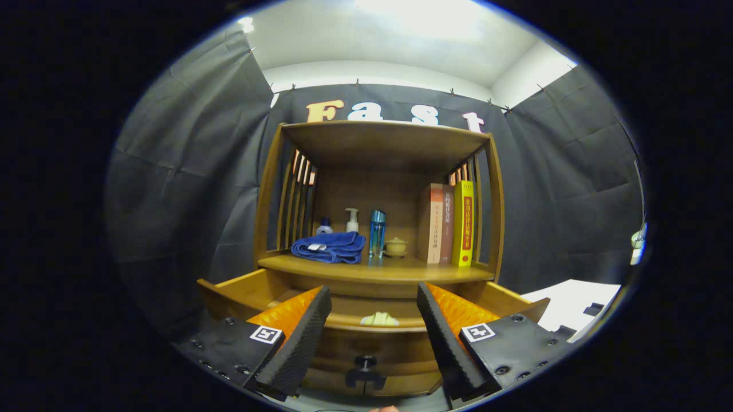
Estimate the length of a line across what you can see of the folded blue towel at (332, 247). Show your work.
Real size ≈ 21.4 cm
Edge pixels: (291, 247), (363, 247)
Apparent size = 363 − 291 = 72 px
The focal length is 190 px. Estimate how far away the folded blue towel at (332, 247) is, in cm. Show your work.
Depth = focal length × real size / apparent size = 190 × 21.4 / 72 = 56.5 cm
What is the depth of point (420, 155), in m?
0.615
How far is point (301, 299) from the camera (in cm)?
11.6
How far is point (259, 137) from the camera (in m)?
1.166
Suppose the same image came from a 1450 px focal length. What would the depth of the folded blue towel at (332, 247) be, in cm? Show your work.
Depth = focal length × real size / apparent size = 1450 × 21.4 / 72 = 431.0 cm
